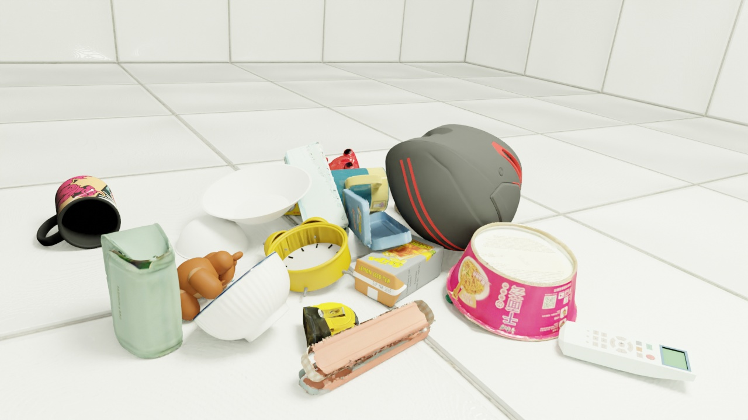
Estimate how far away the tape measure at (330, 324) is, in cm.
62.7
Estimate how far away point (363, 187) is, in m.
0.925
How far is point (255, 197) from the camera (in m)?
0.830
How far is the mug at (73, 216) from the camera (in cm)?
80.6
